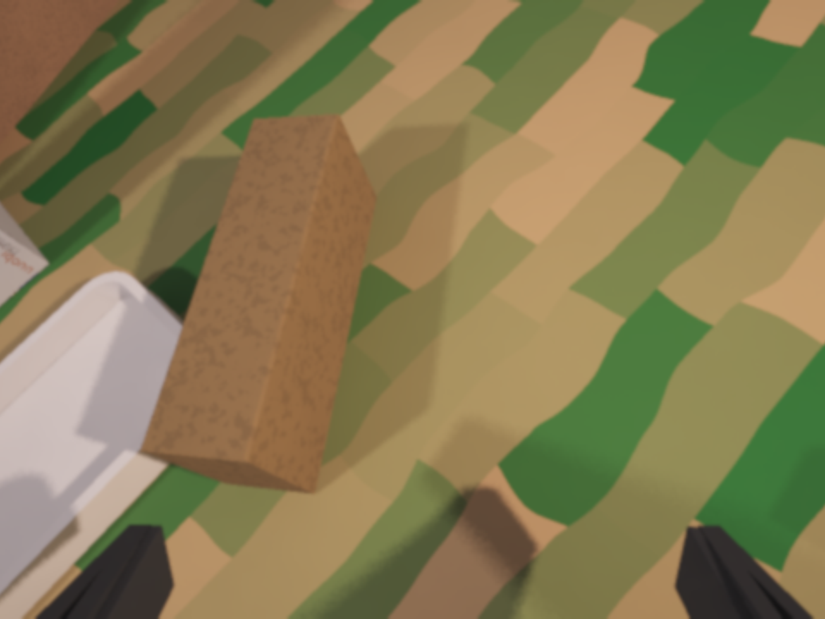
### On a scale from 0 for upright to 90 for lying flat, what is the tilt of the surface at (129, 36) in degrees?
around 90 degrees

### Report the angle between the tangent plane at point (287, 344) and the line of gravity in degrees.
around 1 degree

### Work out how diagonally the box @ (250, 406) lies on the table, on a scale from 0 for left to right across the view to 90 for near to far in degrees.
around 82 degrees

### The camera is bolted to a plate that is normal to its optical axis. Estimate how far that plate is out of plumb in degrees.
around 60 degrees

